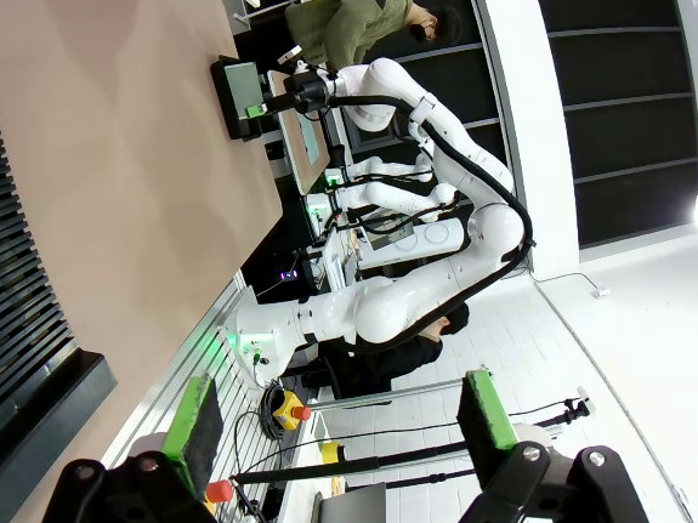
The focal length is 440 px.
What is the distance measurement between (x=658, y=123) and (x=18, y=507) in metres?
6.116

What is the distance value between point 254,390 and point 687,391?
11.083 ft

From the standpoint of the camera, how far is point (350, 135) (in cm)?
456.1

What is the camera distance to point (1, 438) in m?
0.205

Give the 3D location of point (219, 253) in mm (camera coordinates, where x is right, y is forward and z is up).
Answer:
(-213, 701, 14)

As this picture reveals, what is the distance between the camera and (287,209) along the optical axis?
199.6cm

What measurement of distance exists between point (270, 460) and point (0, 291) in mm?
914

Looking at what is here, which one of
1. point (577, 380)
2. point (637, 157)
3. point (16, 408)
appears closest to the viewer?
point (16, 408)

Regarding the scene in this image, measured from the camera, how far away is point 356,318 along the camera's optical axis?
0.994 metres

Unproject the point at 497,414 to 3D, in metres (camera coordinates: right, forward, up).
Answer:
(0.043, 0.117, -0.044)

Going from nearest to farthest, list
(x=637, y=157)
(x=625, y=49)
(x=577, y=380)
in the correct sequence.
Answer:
(x=577, y=380) → (x=625, y=49) → (x=637, y=157)

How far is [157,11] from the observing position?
592 millimetres

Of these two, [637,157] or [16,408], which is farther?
[637,157]

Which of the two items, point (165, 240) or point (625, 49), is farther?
point (625, 49)

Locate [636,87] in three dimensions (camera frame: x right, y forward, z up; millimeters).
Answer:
(3478, 4220, 2086)

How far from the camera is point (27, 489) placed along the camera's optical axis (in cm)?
19.9

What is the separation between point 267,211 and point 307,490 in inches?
29.51

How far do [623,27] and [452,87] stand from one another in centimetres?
234.8

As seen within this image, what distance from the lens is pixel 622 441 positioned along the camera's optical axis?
2515mm

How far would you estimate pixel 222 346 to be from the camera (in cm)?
92.5

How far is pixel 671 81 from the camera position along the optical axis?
4.127 meters

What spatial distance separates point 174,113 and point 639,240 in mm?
5818

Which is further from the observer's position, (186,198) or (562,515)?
(186,198)
